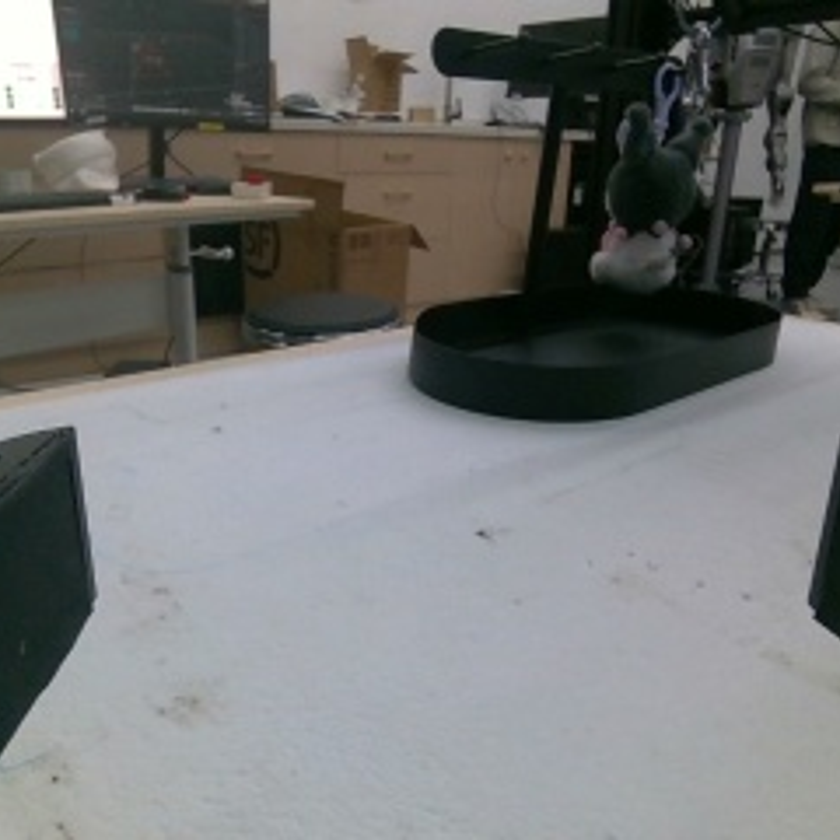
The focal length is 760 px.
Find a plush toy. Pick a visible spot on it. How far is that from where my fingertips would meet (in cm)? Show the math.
Where the fingertips would meet: at (440, 469), depth ≈ 11.4 cm
Plush toy: at (649, 183), depth ≈ 53.3 cm
Ahead = object depth - fingertip depth = 53.3 - 11.4 = 41.9 cm
Right of the fingertips ≈ 18.3 cm
Down from the fingertips ≈ -17.3 cm
Distance = sqrt(ahead^2 + right^2 + down^2) = sqrt(41.9^2 + 18.3^2 + (-17.3)^2) = 48.9 cm
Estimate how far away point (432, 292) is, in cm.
332.8
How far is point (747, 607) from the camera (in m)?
0.24
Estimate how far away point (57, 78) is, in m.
1.63
